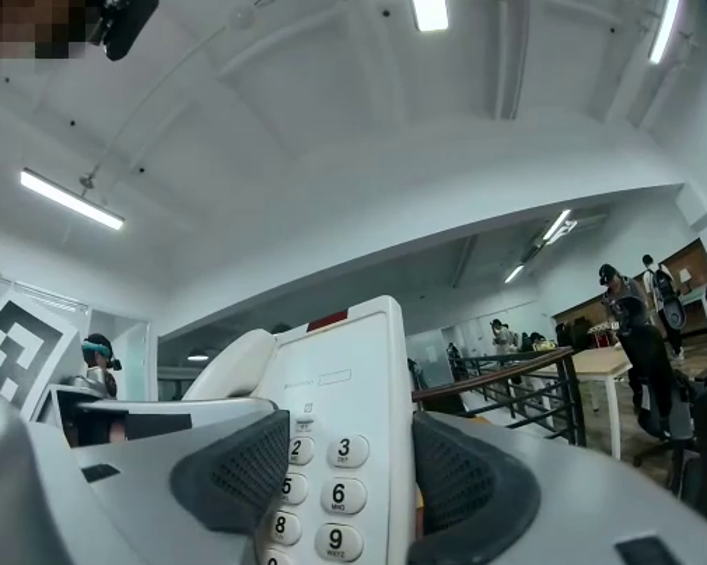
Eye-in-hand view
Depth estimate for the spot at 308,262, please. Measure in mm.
1961 mm
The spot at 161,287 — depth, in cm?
274 cm
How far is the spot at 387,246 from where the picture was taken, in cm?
175 cm
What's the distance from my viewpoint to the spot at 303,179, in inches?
95 in
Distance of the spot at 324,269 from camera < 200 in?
Yes
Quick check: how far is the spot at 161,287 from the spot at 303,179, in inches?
111 in
